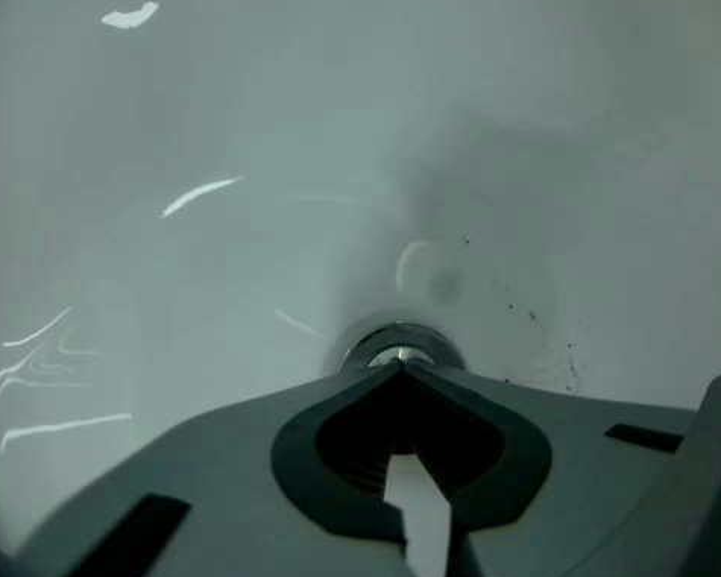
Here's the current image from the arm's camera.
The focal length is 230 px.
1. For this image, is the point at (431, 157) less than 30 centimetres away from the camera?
yes
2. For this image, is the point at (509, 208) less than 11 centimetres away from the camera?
no
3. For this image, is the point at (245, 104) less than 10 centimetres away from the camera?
no
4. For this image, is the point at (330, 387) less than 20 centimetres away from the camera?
yes
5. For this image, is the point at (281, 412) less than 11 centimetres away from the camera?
yes
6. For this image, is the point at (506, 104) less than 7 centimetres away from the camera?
no
